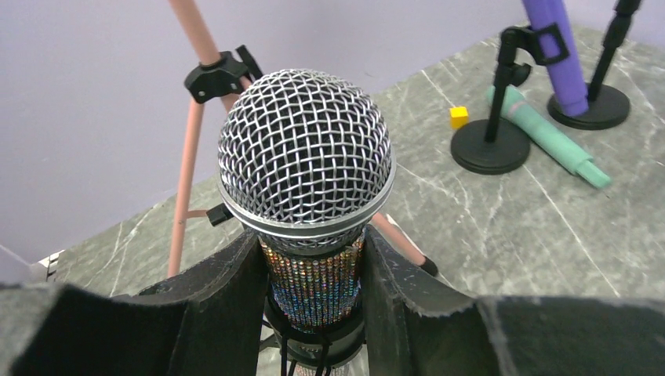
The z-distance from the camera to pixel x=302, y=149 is 3.5 inches.
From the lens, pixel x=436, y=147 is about 22.0 inches away.
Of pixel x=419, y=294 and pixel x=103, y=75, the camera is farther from pixel x=103, y=75.
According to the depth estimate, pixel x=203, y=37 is 11.5 inches from the camera.
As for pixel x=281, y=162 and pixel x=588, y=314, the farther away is pixel x=281, y=162.
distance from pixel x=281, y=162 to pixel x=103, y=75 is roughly 20.7 inches
